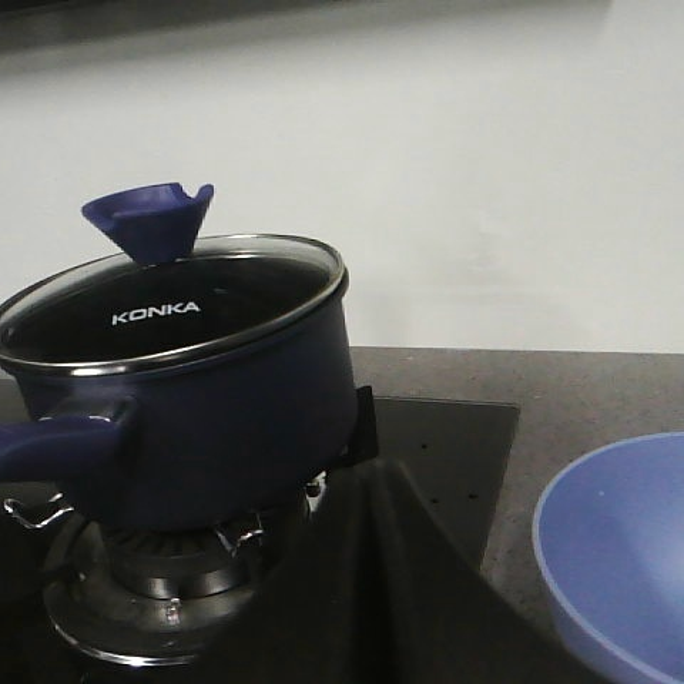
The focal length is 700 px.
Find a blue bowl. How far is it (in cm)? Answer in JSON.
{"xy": [676, 540], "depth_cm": 33.1}
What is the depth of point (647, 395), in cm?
48.9
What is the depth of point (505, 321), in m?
0.592
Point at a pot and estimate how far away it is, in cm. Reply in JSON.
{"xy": [180, 364], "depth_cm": 26.4}
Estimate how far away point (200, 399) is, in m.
0.273
